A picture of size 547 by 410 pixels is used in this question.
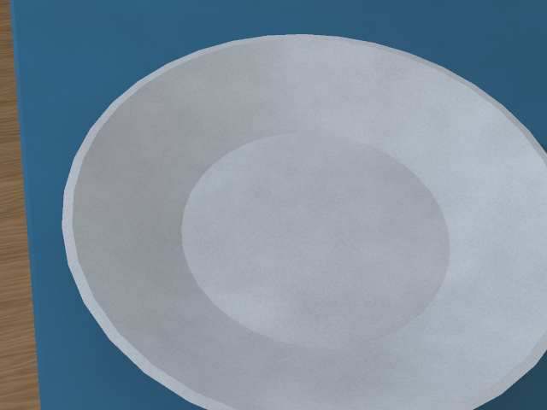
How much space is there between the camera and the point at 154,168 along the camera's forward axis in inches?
9.66

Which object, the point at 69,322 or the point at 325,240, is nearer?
the point at 69,322

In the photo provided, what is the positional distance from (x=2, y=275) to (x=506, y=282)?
1.112 metres

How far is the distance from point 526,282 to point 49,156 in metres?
0.172

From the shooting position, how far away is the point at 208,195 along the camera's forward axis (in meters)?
0.248

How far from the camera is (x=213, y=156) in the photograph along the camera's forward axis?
25.9 cm

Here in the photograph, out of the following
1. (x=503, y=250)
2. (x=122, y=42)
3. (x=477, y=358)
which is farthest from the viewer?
(x=122, y=42)

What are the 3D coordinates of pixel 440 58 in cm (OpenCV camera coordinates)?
(7.3, -6.4, 31.0)

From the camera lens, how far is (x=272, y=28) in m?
0.318

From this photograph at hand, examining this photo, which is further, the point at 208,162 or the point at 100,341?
the point at 208,162

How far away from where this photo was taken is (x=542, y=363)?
0.218 m

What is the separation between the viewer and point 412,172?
26.0cm

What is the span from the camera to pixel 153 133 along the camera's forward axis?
0.250 meters

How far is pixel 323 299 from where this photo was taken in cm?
22.3

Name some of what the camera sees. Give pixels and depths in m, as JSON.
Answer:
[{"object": "plate", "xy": [313, 230], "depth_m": 0.241}]

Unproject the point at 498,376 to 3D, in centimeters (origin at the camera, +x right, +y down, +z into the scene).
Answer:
(6.0, 4.6, 18.9)

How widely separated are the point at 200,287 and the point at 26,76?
0.128m
